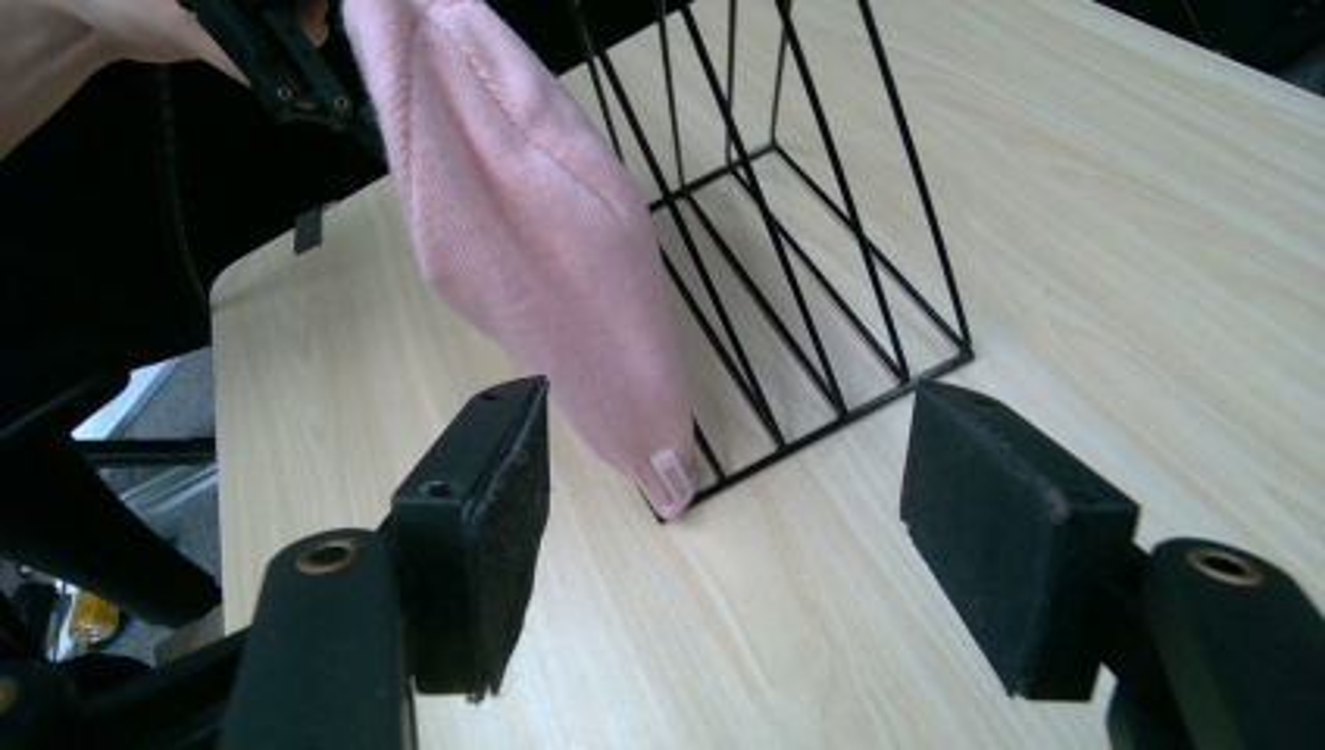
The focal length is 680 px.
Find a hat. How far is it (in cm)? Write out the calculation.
Location: (532, 267)
Edge pixels: (450, 302), (628, 175)
Span in the image = √((628 - 450)² + (302 - 175)²) = 219 px
Actual span ≈ 7.0 cm
Distance from the camera = focal length · actual span / span in the image = 680 · 7.0 / 219 = 21.7 cm
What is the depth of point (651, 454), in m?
0.271
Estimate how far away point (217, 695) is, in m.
0.064
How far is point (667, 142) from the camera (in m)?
0.447
